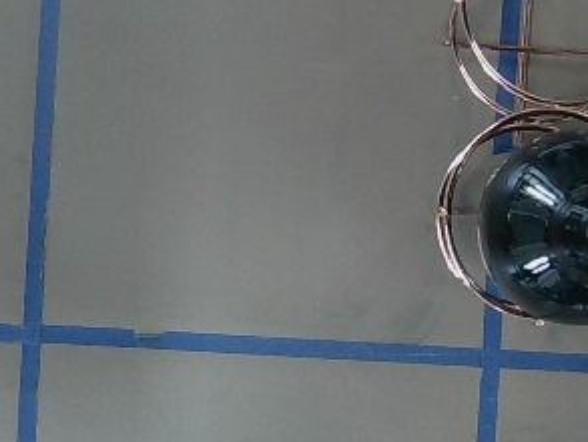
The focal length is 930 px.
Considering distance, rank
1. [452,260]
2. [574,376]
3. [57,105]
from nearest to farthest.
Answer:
1. [452,260]
2. [574,376]
3. [57,105]

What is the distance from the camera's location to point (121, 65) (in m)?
0.50

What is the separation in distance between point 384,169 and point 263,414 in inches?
5.70

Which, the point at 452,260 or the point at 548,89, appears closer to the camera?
the point at 452,260

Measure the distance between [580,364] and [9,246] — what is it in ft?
1.01

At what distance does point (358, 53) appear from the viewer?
48.9 centimetres

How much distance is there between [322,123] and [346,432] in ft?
0.54

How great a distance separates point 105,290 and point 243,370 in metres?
0.09

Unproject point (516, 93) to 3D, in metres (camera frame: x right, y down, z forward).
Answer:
(0.110, -0.063, 0.453)

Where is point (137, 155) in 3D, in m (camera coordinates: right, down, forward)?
(-0.082, -0.034, 0.502)

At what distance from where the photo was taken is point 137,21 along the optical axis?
1.647ft

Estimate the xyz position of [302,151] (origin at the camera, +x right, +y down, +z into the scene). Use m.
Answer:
(0.004, -0.036, 0.492)

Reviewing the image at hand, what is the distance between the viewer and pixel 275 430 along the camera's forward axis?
1.620ft

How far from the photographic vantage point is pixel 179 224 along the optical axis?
1.639 feet

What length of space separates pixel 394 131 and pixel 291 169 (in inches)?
2.27

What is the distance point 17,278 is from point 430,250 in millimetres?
219

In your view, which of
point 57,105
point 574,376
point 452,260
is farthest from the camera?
point 57,105

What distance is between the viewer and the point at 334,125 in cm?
49.1

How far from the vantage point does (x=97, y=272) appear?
19.86 inches

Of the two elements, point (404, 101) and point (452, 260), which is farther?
point (404, 101)

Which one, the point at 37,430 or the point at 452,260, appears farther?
the point at 37,430

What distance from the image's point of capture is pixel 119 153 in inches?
19.81

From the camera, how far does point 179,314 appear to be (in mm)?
500
